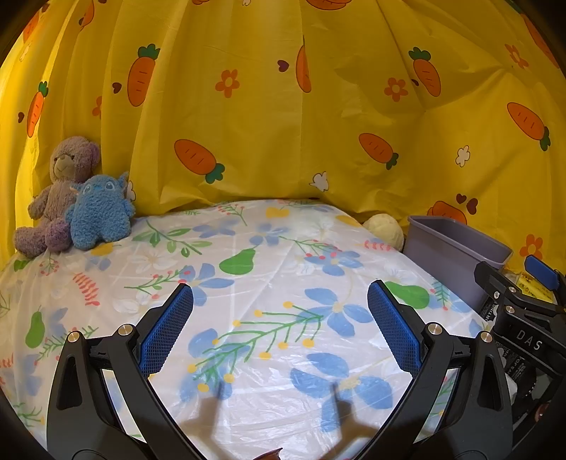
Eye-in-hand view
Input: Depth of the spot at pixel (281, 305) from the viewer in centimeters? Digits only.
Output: 27.5
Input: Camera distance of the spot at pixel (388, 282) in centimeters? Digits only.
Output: 31.4
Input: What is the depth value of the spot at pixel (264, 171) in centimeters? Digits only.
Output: 55.8
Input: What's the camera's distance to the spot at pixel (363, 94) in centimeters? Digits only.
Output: 54.8
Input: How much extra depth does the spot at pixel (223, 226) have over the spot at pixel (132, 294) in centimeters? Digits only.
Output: 22.8
